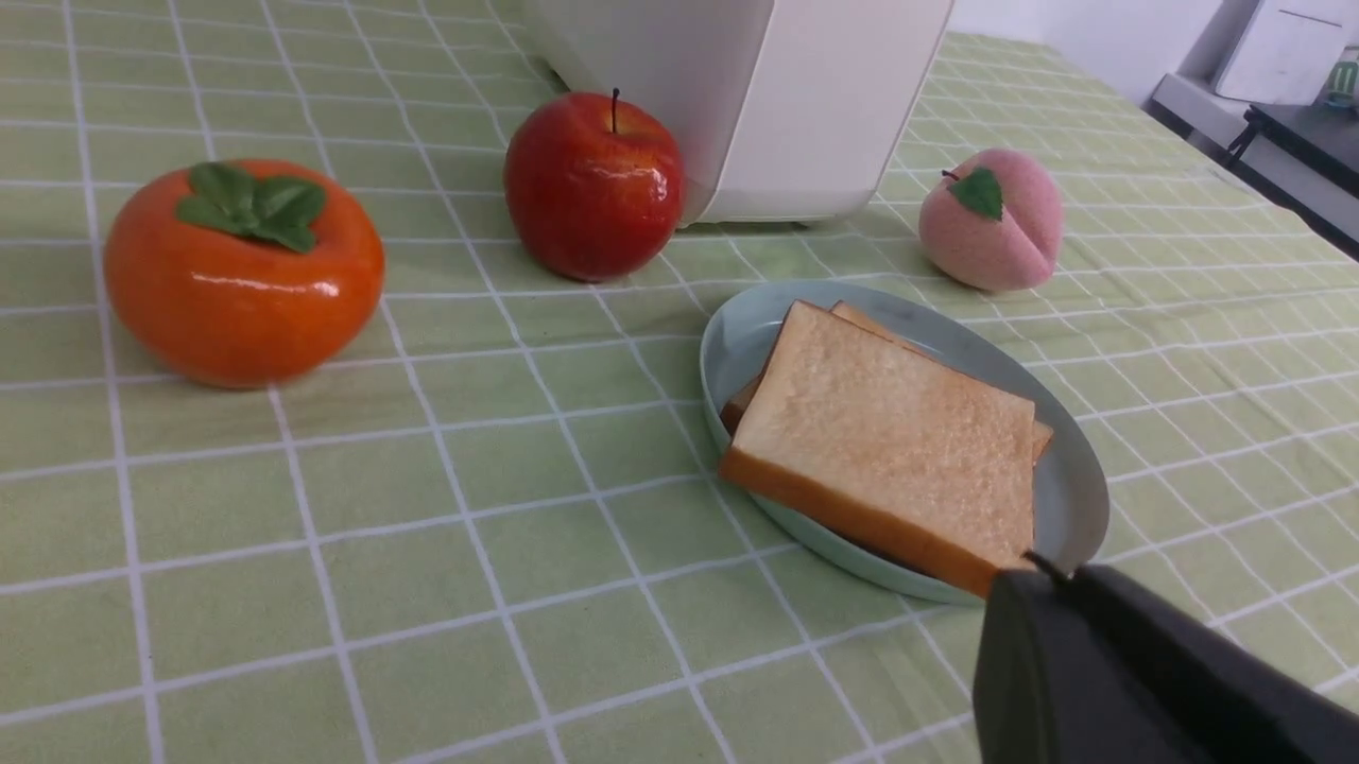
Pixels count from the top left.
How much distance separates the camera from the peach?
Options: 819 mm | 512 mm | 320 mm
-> 512 mm
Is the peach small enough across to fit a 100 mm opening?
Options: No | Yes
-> Yes
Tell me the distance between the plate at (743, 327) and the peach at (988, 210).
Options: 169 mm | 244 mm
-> 169 mm
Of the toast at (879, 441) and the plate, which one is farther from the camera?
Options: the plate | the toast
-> the plate
